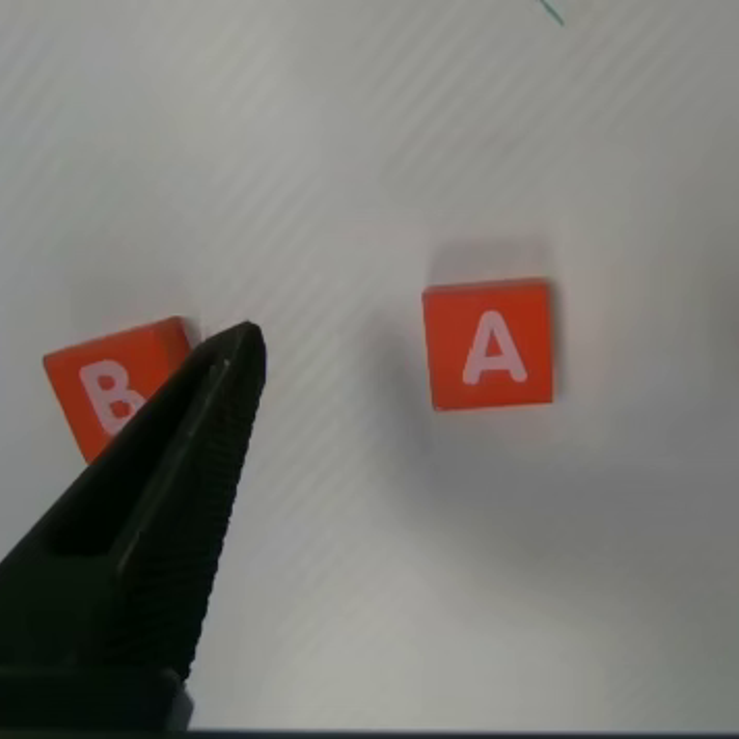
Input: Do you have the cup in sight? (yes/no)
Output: No.
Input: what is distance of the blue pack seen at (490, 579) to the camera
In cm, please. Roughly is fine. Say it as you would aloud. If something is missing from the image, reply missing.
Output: missing
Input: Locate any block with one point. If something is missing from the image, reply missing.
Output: (488, 345)
